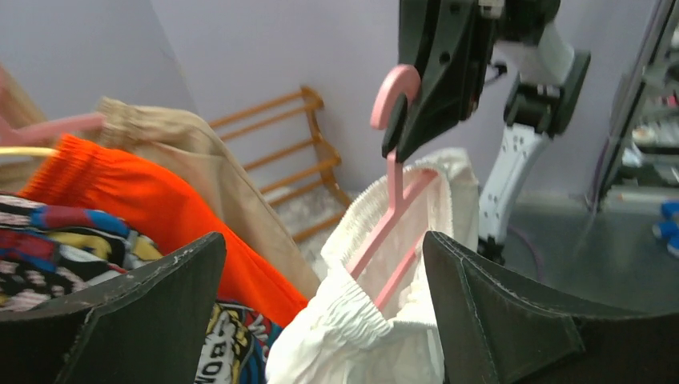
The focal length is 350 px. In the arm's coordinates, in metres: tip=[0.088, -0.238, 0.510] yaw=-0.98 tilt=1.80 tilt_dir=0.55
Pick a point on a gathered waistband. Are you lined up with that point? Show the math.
Gathered waistband: pixel (359, 336)
Where the gripper would land if it went straight down: below the image
Offset right in the image ~ 0.003 m
Offset up in the image ~ 0.014 m
Image right, in the arm's axes = (cos(yaw), sin(yaw)) = (cos(-0.98), sin(-0.98)) = (0.557, -0.830)
Image up, in the arm's axes = (-sin(yaw), cos(yaw)) = (0.830, 0.557)
Move = offset right * image right + offset up * image up = 0.003 * (0.557, -0.830) + 0.014 * (0.830, 0.557) = (0.013, 0.005) m
Target = tip + move = (0.088, -0.238) + (0.013, 0.005) = (0.101, -0.233) m
Distance to move = sqrt(0.013**2 + 0.005**2) = 0.014 m
Lined up (within 0.02 m)? 0.014 < 0.02, so yes
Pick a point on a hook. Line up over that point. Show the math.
Hook: pixel (396, 89)
Where the gripper would land if it went straight down: below the image
Offset right in the image ~ 0.048 m
Offset up in the image ~ 0.120 m
Image right, in the arm's axes = (cos(yaw), sin(yaw)) = (cos(-0.98), sin(-0.98)) = (0.557, -0.830)
Image up, in the arm's axes = (-sin(yaw), cos(yaw)) = (0.830, 0.557)
Move = offset right * image right + offset up * image up = 0.048 * (0.557, -0.830) + 0.120 * (0.830, 0.557) = (0.126, 0.027) m
Target = tip + move = (0.088, -0.238) + (0.126, 0.027) = (0.214, -0.211) m
Distance to move = sqrt(0.126**2 + 0.027**2) = 0.129 m
Lined up to begin with (within 0.02 m)? 0.129 >= 0.02, so no
